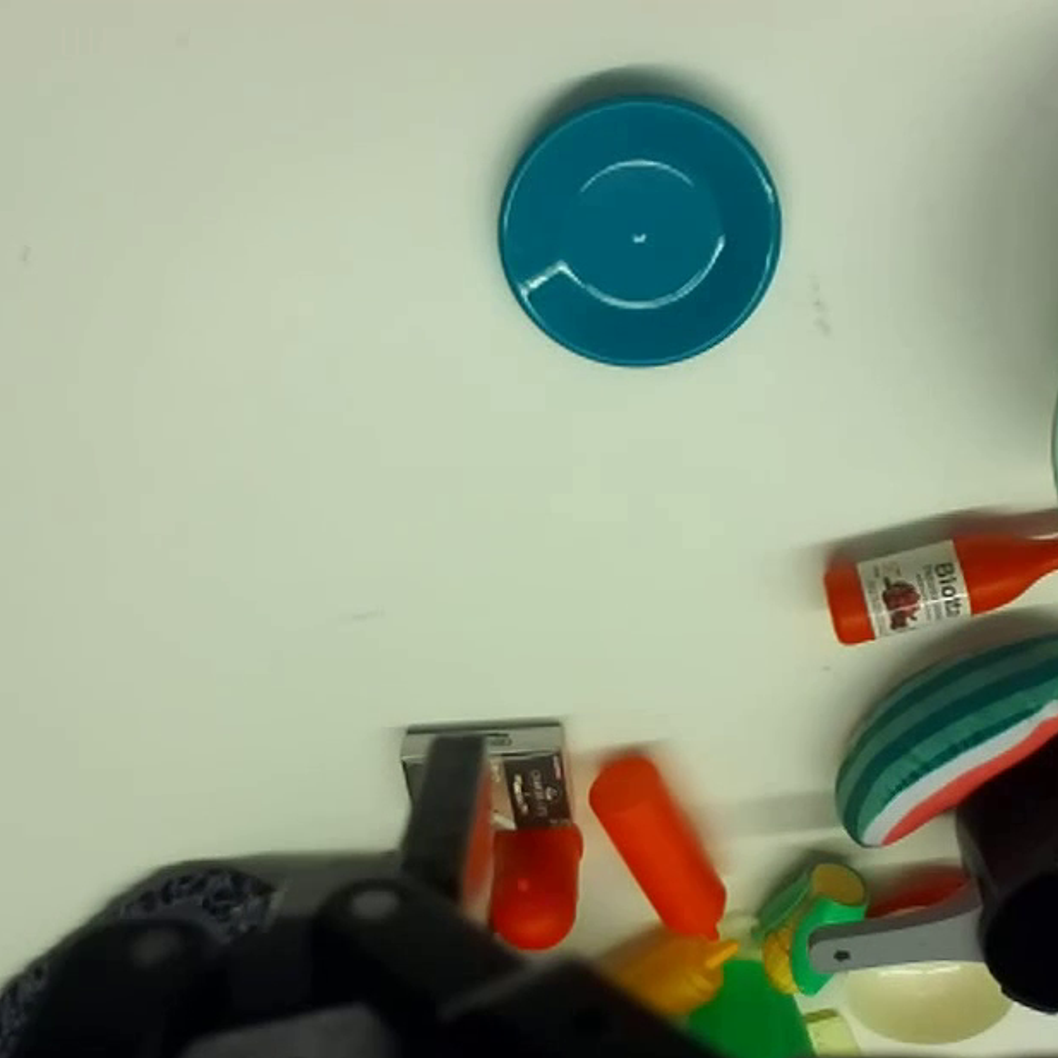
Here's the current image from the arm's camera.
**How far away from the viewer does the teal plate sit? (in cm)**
44.8 cm

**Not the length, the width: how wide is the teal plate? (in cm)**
10.0 cm

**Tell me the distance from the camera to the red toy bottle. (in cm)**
49.3 cm

